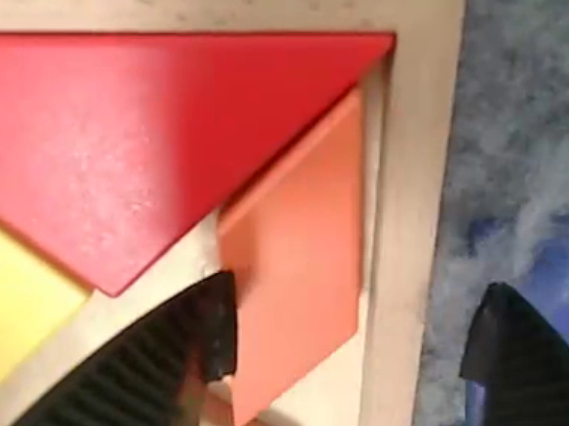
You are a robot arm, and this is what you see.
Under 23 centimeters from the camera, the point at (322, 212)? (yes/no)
yes
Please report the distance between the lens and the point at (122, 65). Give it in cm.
10.8 centimeters
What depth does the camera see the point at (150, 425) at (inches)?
3.7 inches
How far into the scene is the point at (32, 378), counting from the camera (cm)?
15.1 centimeters
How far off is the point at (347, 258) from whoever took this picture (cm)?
12.8 centimeters
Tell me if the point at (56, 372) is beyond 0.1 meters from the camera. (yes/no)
yes
